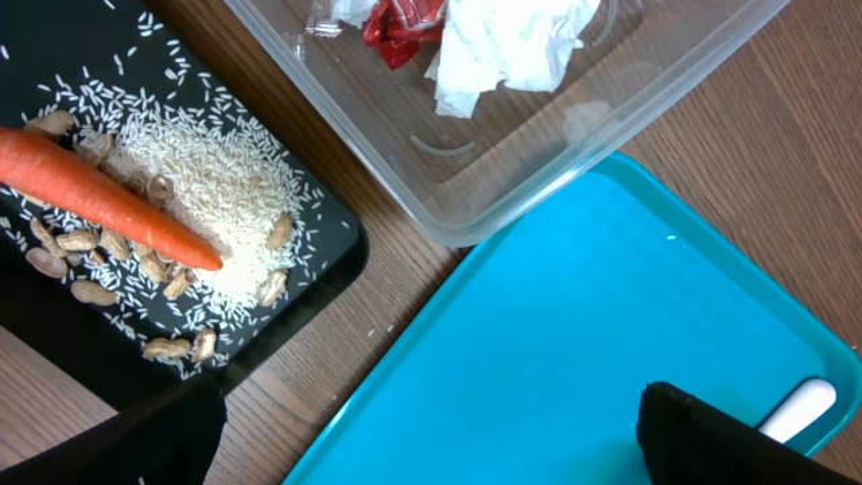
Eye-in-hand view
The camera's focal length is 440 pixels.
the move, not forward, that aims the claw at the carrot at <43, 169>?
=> Move 8.0 in to the left and 0.3 in up to align with the carrot at <43, 169>.
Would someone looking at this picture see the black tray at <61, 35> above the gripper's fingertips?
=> Yes.
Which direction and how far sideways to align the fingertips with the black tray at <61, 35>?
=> Looks like 8.0 in to the left.
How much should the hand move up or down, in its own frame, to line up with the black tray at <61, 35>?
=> Offset is 2.8 in up.
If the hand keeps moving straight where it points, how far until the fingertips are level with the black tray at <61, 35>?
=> About 7.5 in, forward only.
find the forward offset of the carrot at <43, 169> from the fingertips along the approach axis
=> Estimated 5.8 in.
